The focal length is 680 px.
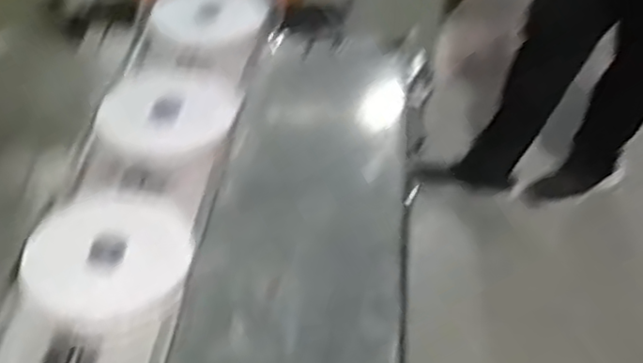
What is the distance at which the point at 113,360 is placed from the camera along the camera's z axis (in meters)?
0.610

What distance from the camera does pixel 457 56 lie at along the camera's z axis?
2724mm

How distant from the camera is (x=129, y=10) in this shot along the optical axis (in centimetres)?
112.8

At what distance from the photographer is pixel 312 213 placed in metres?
0.730

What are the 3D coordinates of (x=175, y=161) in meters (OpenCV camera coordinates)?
(-0.176, -0.024, 0.789)

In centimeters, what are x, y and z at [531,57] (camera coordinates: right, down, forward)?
(47.6, -28.8, 173.8)

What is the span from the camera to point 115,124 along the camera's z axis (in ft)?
2.698

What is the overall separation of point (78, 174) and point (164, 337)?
0.256 metres

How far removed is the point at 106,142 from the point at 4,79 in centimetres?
20.5

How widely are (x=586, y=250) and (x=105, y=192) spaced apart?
1441 millimetres

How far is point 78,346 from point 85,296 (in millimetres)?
55

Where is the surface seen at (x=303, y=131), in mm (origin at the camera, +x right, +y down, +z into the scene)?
(-32, -70, 970)

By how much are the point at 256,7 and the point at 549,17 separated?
880 millimetres

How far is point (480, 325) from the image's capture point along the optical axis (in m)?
1.638

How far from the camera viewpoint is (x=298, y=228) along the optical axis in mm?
716

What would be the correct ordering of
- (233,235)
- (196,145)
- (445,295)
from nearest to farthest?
(233,235)
(196,145)
(445,295)

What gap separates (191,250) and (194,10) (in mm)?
514

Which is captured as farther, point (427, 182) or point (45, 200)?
point (427, 182)

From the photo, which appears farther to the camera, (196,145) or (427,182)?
(427,182)

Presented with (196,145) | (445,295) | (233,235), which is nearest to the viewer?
(233,235)

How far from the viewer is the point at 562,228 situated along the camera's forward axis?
189.7 centimetres

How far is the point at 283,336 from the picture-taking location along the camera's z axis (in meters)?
0.638
